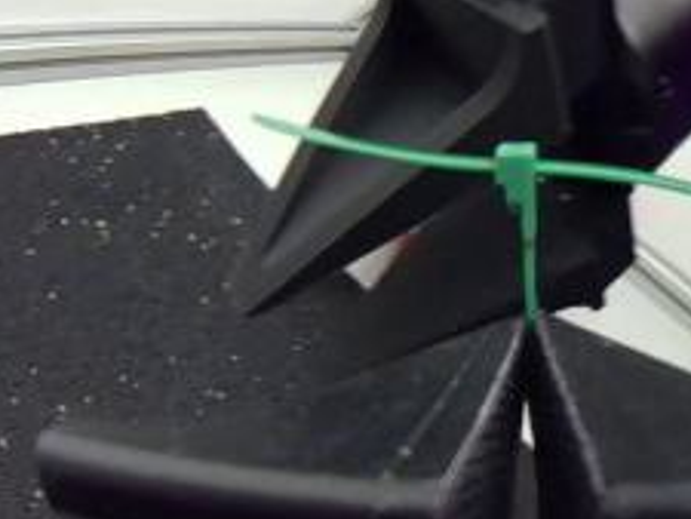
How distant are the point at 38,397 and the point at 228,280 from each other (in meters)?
0.180

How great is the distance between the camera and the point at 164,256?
0.501 m

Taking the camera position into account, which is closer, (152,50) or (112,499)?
(112,499)

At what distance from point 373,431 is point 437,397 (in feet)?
0.039

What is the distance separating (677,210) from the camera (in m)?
0.748

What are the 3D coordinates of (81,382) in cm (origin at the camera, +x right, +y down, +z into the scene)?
(-16.1, 7.6, 39.6)

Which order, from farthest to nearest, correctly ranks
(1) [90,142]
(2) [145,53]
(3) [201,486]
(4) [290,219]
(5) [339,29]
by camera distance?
(5) [339,29]
(2) [145,53]
(1) [90,142]
(4) [290,219]
(3) [201,486]

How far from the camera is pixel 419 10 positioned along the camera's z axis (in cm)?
14.8

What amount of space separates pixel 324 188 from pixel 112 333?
32.3 centimetres

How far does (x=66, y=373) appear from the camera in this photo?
1.297 ft

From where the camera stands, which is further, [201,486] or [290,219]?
[290,219]

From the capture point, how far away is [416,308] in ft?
0.611

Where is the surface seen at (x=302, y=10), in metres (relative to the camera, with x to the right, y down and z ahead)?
(-0.063, -0.306, 0.837)

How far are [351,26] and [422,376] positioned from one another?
0.881 meters

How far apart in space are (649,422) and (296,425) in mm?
32

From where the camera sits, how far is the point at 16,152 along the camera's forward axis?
50.3 centimetres

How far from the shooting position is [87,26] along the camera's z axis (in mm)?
628

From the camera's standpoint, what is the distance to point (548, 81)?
0.126 m

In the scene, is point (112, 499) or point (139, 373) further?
point (139, 373)

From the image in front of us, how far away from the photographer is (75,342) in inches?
16.27

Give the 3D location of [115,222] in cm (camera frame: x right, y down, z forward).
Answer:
(-17.2, -2.2, 50.0)

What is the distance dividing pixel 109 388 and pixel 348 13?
0.656m

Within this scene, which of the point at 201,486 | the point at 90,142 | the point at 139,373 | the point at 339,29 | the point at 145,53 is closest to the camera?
the point at 201,486
